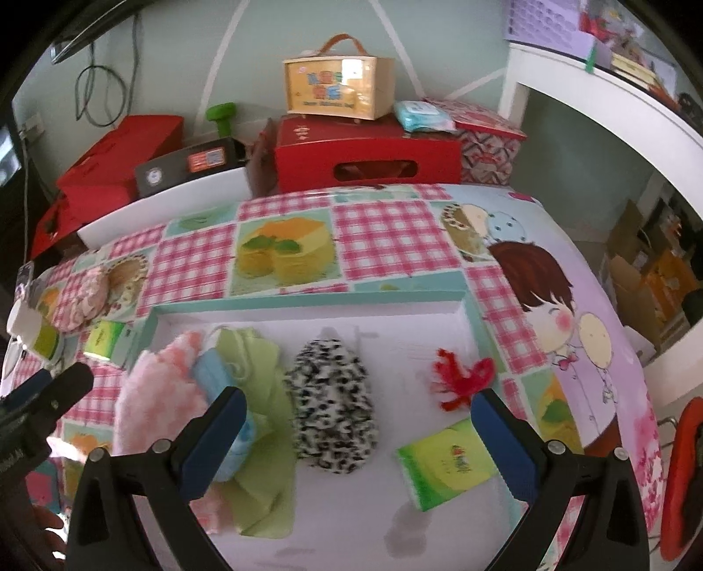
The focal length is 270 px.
Estimate the distance from the camera to the tray at 307,302. Tell me briefly. Its depth is about 21.6 centimetres.
Does the point at 443,420 lie farther from the camera than the point at 374,157? Write 1 for yes and 0 for no. 0
Which is nearer in depth, the point at 210,437 or the point at 222,201? Tell me briefly. That's the point at 210,437.
Looking at this photo, what's the depth of the point at 508,302? Tell me briefly. The camera is 24.2 centimetres from the point at 508,302.
Checking: how far is the point at 317,383 from my camera right now? Tell me briefly. I'd say 15.8 centimetres.
How much distance lies between the tray at 307,302 and the point at 210,437, point to point? Tell me briefly. Best guess: 15.1 centimetres.
